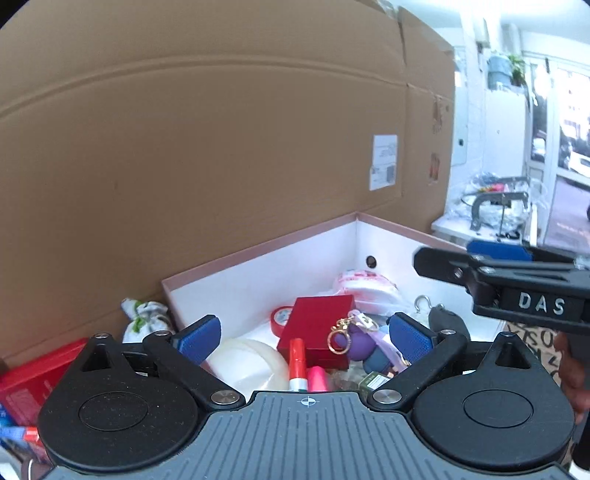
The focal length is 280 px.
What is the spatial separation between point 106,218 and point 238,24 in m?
0.229

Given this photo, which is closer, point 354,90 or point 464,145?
point 354,90

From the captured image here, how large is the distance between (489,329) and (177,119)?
43.0cm

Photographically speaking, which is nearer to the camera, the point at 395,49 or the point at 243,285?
the point at 243,285

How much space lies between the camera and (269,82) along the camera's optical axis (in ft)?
0.834

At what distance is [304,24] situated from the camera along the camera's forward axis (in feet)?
0.816

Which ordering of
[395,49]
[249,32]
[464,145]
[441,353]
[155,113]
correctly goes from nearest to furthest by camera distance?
[441,353] < [155,113] < [249,32] < [395,49] < [464,145]

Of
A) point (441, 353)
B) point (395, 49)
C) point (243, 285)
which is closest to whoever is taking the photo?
point (441, 353)

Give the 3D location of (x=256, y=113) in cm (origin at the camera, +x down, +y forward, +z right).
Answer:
(-14.4, 25.9, -5.2)

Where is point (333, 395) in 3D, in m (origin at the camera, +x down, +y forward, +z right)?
(0.038, 0.065, 0.007)

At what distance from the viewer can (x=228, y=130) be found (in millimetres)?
247

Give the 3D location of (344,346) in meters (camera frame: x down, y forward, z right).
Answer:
(0.088, 0.245, 0.035)

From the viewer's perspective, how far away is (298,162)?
0.320 m

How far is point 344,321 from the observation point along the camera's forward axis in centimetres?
26.4

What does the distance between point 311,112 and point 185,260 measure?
224 mm

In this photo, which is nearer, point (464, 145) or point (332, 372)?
point (332, 372)

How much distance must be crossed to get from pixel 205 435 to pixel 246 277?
279 mm

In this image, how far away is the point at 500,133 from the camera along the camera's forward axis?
0.918 meters

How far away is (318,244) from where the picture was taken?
1.267ft

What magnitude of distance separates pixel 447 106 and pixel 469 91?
0.388m

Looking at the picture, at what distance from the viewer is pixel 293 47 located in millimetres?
254

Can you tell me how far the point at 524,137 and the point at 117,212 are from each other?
53.69 inches

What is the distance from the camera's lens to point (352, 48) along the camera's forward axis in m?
0.308
